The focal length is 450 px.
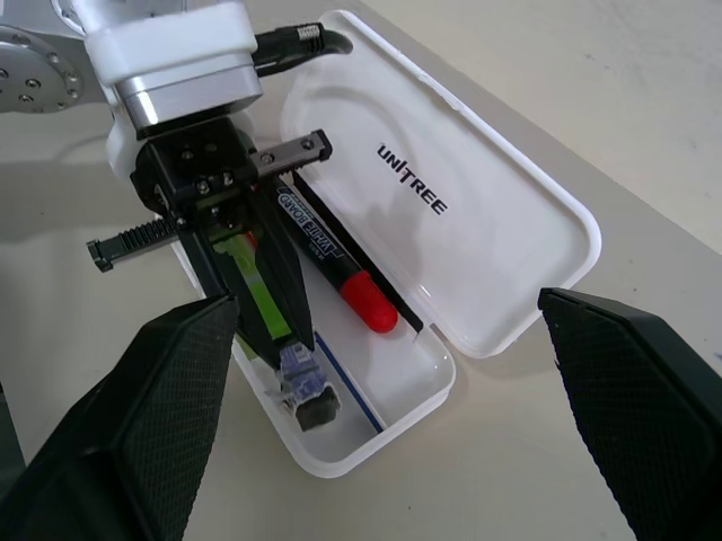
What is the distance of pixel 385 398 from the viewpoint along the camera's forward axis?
20.7 cm

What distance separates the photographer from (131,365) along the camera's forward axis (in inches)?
2.62

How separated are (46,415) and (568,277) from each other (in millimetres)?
239

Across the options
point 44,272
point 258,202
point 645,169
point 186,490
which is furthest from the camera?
point 645,169

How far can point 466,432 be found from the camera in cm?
20.7

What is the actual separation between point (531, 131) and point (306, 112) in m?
0.184

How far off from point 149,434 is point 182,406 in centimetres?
1.0

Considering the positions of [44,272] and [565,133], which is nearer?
[44,272]

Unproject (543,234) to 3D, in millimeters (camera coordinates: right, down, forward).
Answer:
(82, -16, 194)

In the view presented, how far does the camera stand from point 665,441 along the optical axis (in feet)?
0.206

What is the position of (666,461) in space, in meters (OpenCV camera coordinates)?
(0.044, 0.027, 0.063)

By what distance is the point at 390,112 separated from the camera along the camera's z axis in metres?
0.241

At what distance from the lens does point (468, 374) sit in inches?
8.77

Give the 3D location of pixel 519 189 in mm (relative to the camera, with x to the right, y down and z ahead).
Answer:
(74, -36, 200)

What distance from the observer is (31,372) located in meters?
0.212

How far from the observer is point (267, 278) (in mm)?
180

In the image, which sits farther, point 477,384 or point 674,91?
point 674,91

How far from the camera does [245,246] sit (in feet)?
0.706

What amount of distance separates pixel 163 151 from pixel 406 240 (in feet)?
0.442

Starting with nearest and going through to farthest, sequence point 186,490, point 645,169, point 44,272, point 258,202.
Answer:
point 186,490, point 258,202, point 44,272, point 645,169

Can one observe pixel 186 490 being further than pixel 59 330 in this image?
No

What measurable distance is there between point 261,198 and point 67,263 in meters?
0.144

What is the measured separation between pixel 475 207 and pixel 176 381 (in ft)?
0.591
